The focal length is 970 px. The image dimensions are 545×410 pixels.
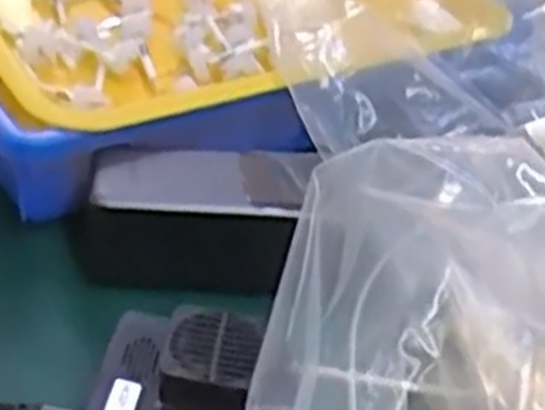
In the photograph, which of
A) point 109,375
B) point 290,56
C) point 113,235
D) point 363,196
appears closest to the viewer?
point 363,196

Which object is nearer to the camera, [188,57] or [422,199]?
[422,199]

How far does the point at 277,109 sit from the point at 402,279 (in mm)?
171

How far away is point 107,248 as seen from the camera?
464 mm

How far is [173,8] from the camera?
0.607 metres

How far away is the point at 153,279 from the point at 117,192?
0.163 ft

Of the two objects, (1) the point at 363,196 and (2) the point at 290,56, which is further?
(2) the point at 290,56

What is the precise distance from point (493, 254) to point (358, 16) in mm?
214

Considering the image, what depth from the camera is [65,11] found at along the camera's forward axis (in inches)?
23.18

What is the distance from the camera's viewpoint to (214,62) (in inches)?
21.52

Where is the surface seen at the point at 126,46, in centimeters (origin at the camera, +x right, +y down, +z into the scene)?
(-8.4, -9.2, 55.2)

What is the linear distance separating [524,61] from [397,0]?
0.089m

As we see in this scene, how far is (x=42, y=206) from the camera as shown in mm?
484

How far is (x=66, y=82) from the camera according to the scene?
0.527 meters

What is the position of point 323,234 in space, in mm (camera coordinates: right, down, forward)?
(17, 10, 331)

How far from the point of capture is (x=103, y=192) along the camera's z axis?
44.7 cm

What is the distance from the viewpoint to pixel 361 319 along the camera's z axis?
0.362 m

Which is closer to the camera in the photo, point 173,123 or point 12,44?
point 173,123

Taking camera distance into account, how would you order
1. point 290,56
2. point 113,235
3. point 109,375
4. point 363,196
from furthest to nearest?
point 290,56
point 113,235
point 109,375
point 363,196

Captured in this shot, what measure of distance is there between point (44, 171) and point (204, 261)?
0.293 ft

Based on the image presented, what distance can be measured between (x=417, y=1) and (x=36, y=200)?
271 mm

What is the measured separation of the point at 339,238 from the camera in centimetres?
33.7

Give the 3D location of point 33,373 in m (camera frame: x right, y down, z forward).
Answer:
(-0.112, 0.079, 0.449)
